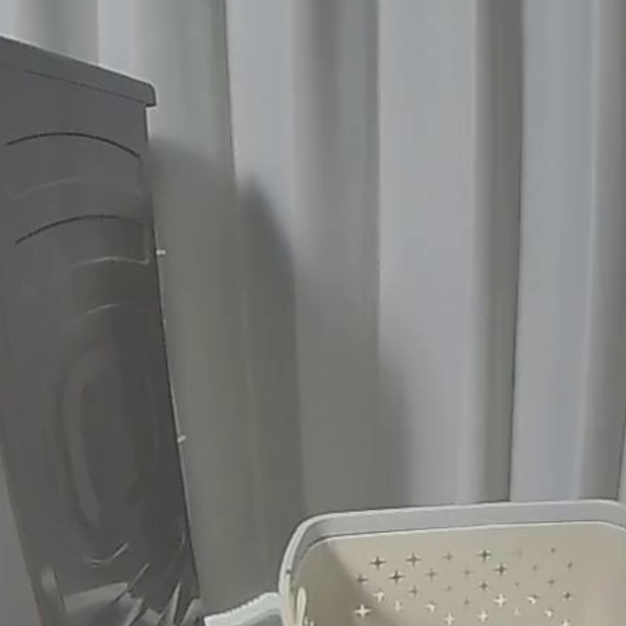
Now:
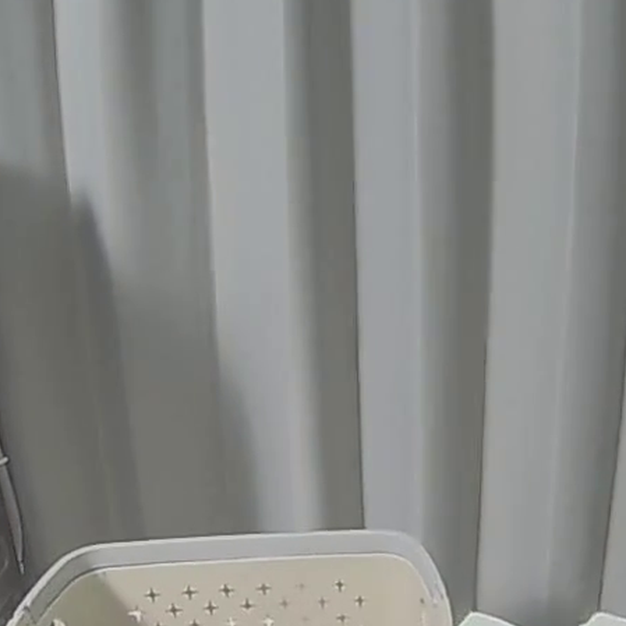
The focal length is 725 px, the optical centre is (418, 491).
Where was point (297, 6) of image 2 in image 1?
[484, 15]
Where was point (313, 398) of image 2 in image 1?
[480, 383]
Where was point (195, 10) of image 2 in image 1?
[372, 11]
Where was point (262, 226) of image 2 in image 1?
[439, 220]
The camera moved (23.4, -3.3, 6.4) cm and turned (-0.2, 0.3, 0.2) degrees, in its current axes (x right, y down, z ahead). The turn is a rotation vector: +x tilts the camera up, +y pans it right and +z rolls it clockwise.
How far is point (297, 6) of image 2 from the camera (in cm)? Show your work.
In image 1: (484, 15)
Lens distortion: too large to triangulate
Depth ≈ 79.9 cm
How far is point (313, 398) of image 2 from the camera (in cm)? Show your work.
In image 1: (480, 383)
Lens distortion: small
Without the rotation = (480, 383) rotated by (0.2, -0.3, -0.2) degrees = (476, 380)
Shift in x = 476 − 313 = 163 px
Pixels from centre = 476 − 418 = 58 px
Depth = (focal length × move right − pixels from centre × move ahead) / shift = (725 × 23.4 − 58 × 6.4) / 163 = (16965 − 371.2) / 163 = 16593.8 / 163 = 101.8 cm
